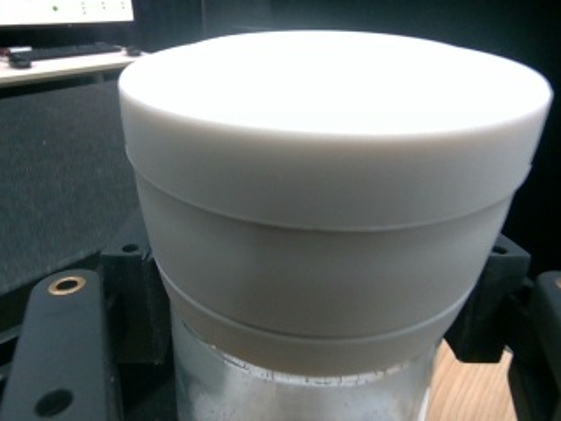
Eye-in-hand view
Prompt: Determine whether the spot at column 293, row 385 or the spot at column 188, row 27 is closer to the camera. Tell me briefly.
Response: The spot at column 293, row 385, I think.

Prompt: Identify the one closer to the camera: the keyboard seen at column 65, row 51 or the spot at column 362, row 381. Tell me briefly.
Response: The spot at column 362, row 381, it seems.

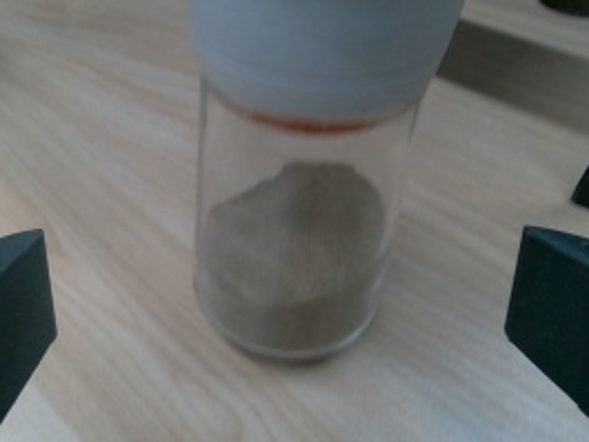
Prompt: Determine whether the spot at column 456, row 87 or the spot at column 578, row 296 is closer to the camera. Tell me briefly.
Response: The spot at column 578, row 296, I think.

Prompt: Identify the one closer to the camera: the spot at column 456, row 61 or the spot at column 227, row 436. Tell me briefly.
Response: The spot at column 227, row 436, it seems.

